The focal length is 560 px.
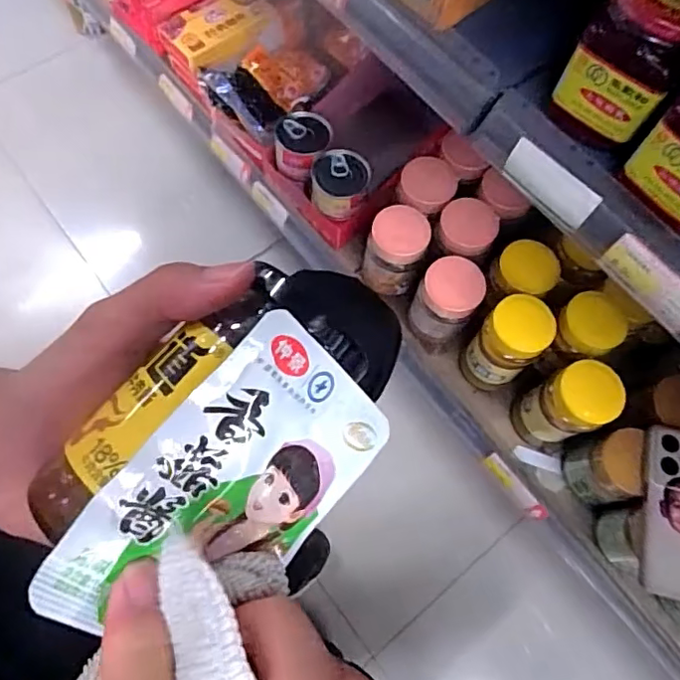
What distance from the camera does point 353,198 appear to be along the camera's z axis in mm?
720

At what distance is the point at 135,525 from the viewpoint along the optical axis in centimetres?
15.2

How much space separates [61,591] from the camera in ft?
0.47

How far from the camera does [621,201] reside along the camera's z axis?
41.0cm

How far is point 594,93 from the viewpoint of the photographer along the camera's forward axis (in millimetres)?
391

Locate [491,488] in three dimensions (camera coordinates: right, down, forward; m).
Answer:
(0.236, 0.231, 0.876)

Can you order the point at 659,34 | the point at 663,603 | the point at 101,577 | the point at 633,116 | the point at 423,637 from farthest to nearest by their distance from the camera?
the point at 423,637, the point at 663,603, the point at 633,116, the point at 659,34, the point at 101,577

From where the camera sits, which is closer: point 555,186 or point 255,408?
point 255,408

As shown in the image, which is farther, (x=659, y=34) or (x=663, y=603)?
(x=663, y=603)

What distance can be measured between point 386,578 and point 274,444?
75.6cm

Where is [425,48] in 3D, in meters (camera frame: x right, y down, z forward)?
(0.072, -0.247, 0.477)

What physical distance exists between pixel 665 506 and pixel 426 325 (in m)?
0.32

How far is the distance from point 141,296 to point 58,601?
88 mm

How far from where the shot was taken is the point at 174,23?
806 mm

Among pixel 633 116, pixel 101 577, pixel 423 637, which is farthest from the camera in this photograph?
pixel 423 637

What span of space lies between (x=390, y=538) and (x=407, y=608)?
0.333 feet

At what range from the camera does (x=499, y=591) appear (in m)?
0.85

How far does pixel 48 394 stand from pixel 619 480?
584mm

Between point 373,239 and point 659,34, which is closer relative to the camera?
point 659,34

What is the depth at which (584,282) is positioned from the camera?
0.67m

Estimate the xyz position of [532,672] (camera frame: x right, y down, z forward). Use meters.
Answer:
(0.267, 0.461, 0.781)

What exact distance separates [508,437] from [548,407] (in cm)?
10.1

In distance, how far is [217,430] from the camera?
0.16m
